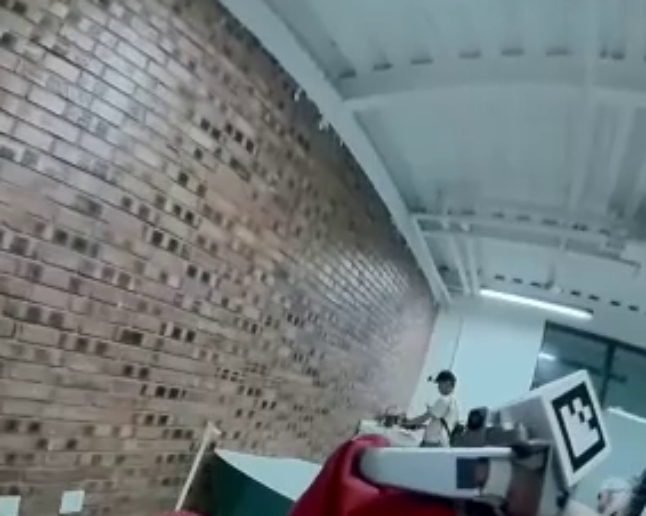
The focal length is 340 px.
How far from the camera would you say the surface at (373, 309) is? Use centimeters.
295.2 centimeters

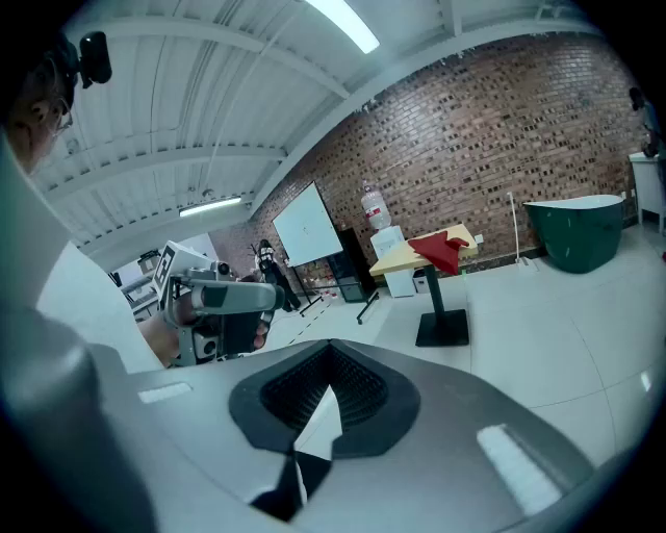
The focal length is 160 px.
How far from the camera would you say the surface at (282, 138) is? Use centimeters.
222.5 centimeters

